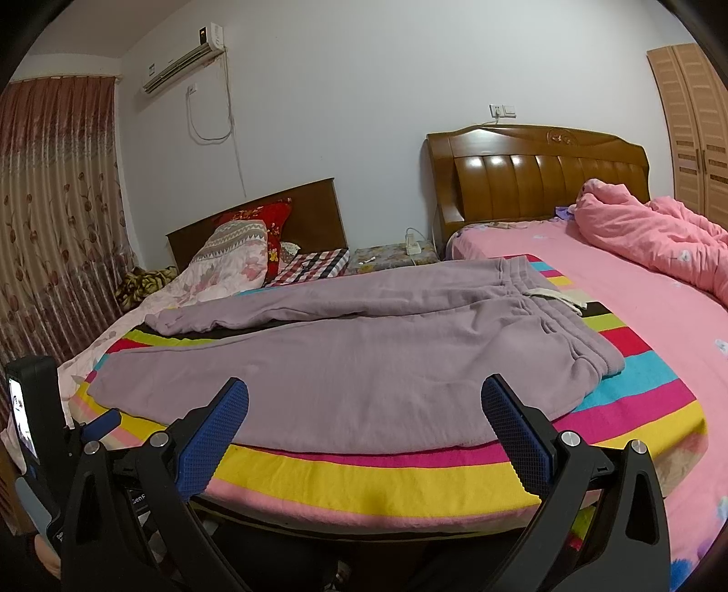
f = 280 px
Report the depth value at the spread lilac fleece pants at (364, 359).
A) 331 mm
B) 580 mm
A
need distance the spread lilac fleece pants at (364, 359) to the spot at pixel (459, 354)
A) 56 mm
B) 111 mm
B
Distance of the spot at pixel (369, 306) relative to the spot at pixel (162, 179)?
A) 2347 mm
B) 5109 mm
A
So how far away from us is the spot at pixel (404, 250) in this picture?
A) 1559 mm
B) 3314 mm
C) 7046 mm
A
How do the spot at pixel (404, 208) and the spot at pixel (459, 354) compare, which is closer to the camera?
A) the spot at pixel (404, 208)
B) the spot at pixel (459, 354)
B
Where along the depth axis is the spot at pixel (162, 179), counting from the camera?
A) 1702 mm
B) 2611 mm
A
which one closer to camera, the spot at pixel (369, 306) or the spot at pixel (462, 242)?
A) the spot at pixel (369, 306)
B) the spot at pixel (462, 242)
A
